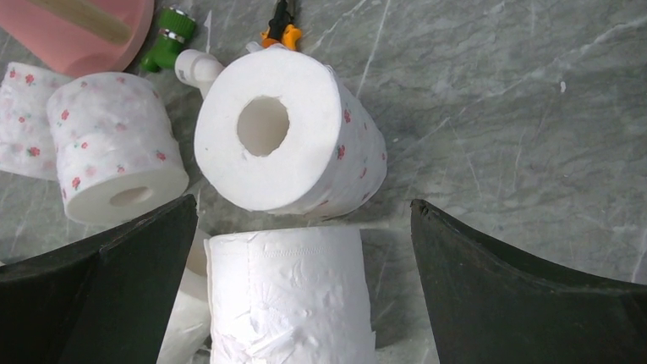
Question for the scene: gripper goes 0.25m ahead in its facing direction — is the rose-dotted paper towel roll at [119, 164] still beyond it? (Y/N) N
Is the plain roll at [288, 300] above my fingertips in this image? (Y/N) N.
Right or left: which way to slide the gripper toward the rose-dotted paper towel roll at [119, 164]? left
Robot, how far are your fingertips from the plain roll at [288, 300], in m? I'd put it at 0.097m.
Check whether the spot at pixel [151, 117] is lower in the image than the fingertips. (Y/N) N.
